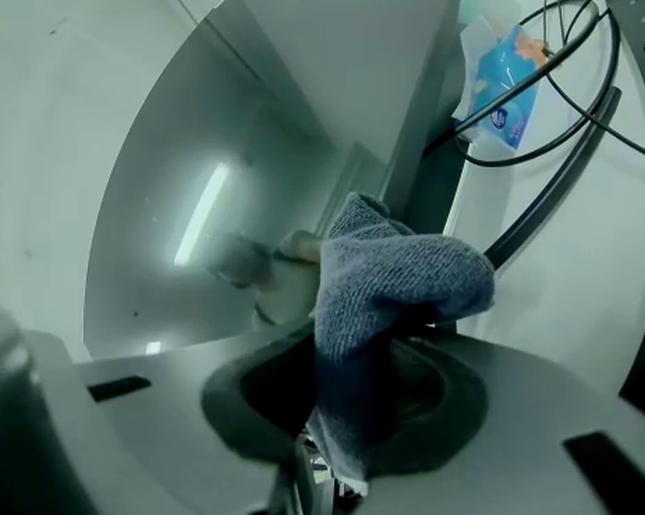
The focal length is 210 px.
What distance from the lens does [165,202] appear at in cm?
237.8

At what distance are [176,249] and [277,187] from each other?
5.113 feet

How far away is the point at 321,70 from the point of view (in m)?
1.555

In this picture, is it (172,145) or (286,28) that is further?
(172,145)

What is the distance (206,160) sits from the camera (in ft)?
7.952

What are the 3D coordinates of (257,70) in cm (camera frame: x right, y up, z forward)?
(-104.0, 265.9, 227.9)

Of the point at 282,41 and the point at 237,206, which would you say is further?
the point at 237,206

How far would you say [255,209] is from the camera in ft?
9.336

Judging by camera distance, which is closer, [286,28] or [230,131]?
[286,28]

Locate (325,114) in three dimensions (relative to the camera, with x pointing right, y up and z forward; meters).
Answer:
(0.007, 1.815, 2.308)

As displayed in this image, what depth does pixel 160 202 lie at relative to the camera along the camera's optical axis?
2377 millimetres

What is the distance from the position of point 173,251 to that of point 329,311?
118.60 inches

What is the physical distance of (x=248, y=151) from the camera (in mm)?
2722

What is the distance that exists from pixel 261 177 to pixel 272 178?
0.549 ft

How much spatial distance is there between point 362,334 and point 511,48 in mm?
288

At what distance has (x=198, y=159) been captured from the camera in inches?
95.08

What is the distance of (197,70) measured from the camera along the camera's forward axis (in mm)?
1923

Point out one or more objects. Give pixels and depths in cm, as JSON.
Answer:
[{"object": "monitor", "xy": [262, 156], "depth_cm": 273.7}, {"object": "cloth", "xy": [386, 273], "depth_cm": 8.1}]
